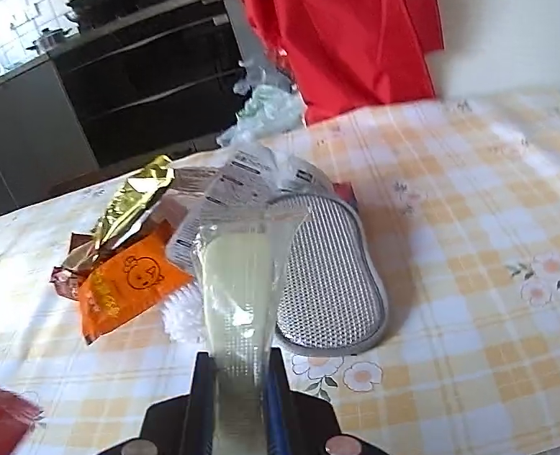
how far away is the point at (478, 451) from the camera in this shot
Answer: ~21.9cm
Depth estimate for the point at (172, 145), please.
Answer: ~221.5cm
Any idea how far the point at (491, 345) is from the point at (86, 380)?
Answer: ~33.0cm
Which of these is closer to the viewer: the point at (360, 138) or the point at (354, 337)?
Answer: The point at (354, 337)
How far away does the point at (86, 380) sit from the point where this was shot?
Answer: ~34.4cm
